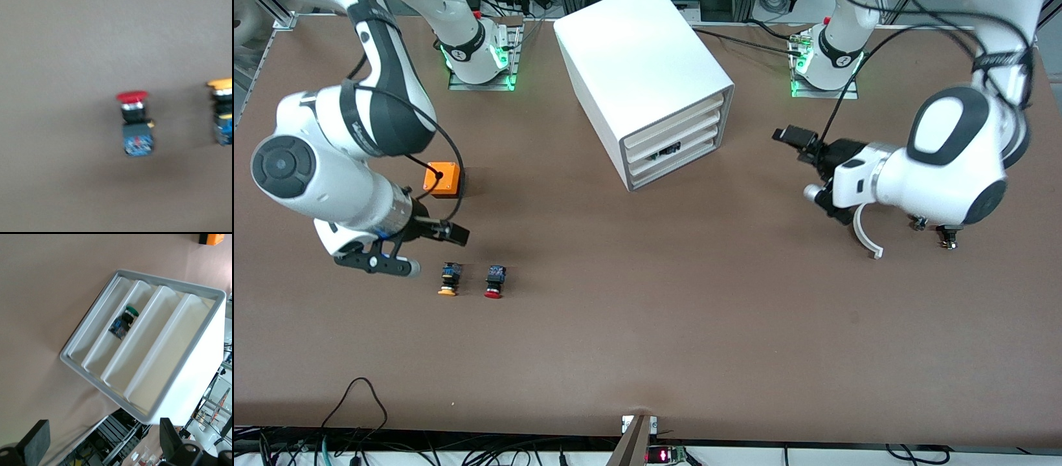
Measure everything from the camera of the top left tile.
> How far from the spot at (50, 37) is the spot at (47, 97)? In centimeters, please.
7.5 cm
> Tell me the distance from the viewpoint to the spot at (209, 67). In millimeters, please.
389 mm
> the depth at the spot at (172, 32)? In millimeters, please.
389 mm
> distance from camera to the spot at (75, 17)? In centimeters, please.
40.0 cm
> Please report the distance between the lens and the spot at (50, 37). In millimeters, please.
407 mm
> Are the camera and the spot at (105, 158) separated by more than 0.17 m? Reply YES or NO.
YES
